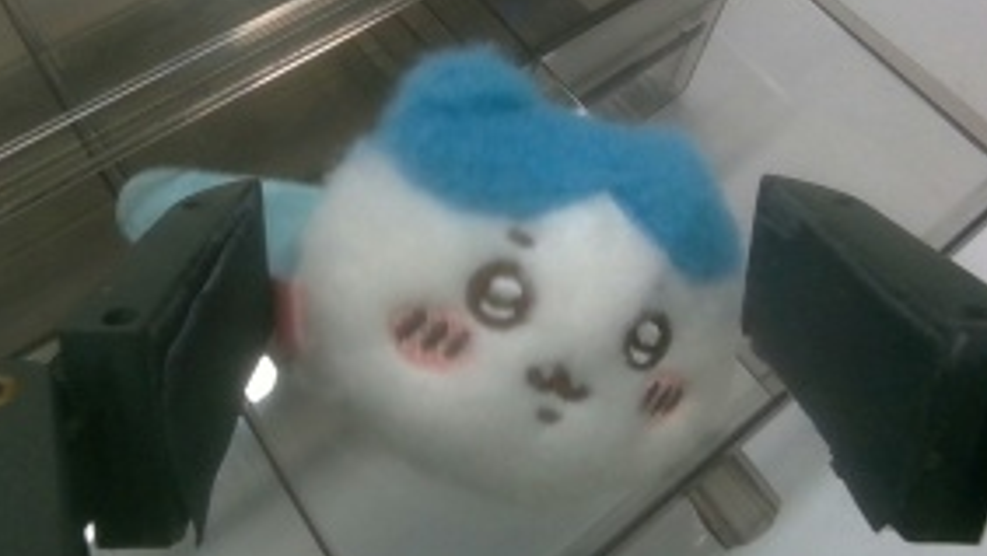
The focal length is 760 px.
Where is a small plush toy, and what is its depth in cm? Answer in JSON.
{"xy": [502, 257], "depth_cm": 8.0}
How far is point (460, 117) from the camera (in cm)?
8.5
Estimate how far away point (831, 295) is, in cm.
7.3
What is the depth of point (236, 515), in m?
0.179
